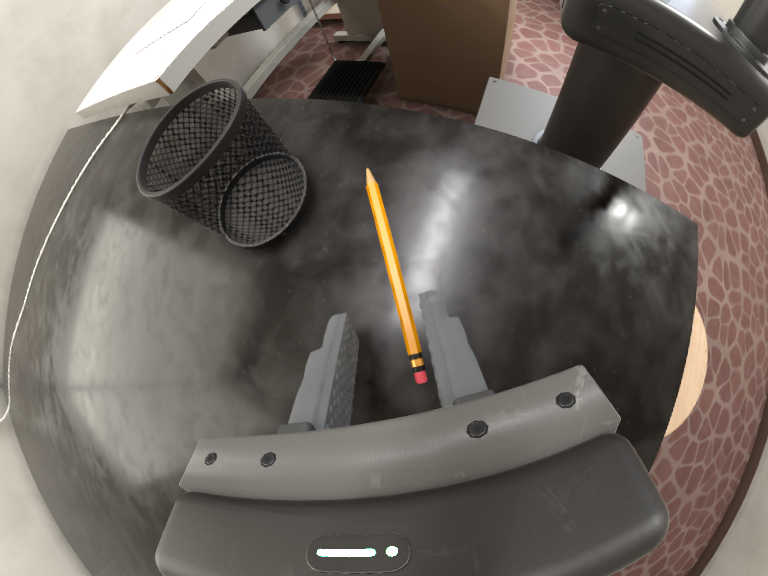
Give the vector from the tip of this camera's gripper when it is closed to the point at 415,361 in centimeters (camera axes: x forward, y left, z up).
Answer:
(1.4, -1.6, -2.6)

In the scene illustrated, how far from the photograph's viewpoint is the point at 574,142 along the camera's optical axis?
1.490 ft

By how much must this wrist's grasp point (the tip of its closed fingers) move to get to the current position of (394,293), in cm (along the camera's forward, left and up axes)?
(2.5, -0.4, 1.3)

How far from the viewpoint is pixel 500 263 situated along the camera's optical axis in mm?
176

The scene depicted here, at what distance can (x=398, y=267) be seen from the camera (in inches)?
7.16

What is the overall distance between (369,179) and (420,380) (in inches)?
5.32

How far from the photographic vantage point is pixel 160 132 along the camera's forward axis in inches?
5.34

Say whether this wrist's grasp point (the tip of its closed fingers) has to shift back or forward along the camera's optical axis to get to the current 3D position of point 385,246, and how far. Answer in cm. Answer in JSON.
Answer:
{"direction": "forward", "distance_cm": 3.0}

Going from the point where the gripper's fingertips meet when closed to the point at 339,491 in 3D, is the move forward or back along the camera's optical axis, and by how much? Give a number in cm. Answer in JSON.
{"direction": "back", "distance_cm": 10.3}

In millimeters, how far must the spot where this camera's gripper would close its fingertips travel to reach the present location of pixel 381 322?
30

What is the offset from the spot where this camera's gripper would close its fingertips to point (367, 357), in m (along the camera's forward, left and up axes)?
(0.026, 0.012, -0.027)

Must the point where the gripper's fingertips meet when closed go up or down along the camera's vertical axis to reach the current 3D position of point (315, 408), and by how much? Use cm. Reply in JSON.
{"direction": "down", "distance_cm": 2.4}

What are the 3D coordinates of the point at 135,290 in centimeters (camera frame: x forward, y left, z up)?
(23.2, 25.6, -0.3)

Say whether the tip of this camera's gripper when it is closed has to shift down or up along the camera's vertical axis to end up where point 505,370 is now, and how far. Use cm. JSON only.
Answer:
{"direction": "down", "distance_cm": 3.3}

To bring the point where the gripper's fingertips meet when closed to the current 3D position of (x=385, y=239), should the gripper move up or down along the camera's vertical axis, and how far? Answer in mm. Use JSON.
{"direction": "up", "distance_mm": 46}

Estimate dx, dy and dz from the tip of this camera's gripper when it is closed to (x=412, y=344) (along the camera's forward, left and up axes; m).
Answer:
(0.016, -0.015, -0.017)

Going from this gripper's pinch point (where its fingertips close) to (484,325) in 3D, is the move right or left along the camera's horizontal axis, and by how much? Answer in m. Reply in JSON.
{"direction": "right", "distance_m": 0.059}

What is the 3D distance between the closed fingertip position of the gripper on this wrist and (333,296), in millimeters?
52
